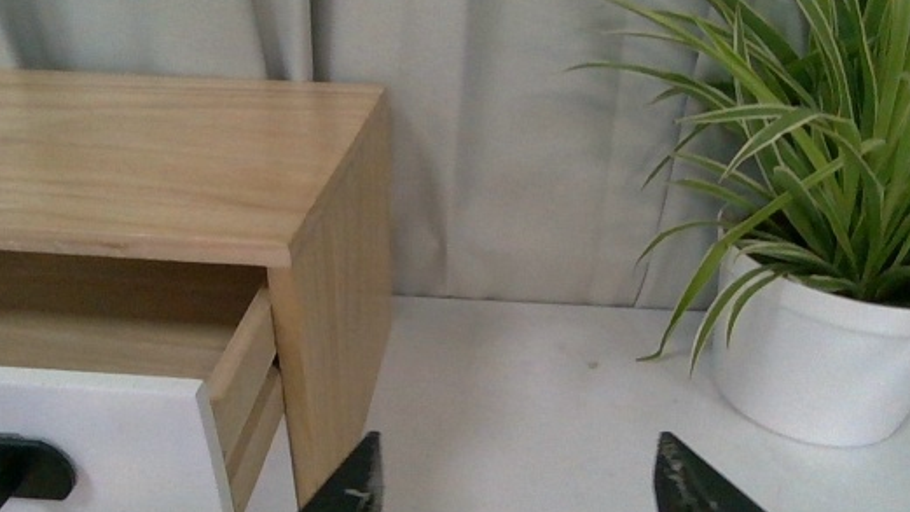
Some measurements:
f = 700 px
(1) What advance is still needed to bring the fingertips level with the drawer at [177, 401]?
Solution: 10.6 centimeters
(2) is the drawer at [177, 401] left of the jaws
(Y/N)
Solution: Y
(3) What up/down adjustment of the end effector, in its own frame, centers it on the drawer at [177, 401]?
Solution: 7.8 centimeters down
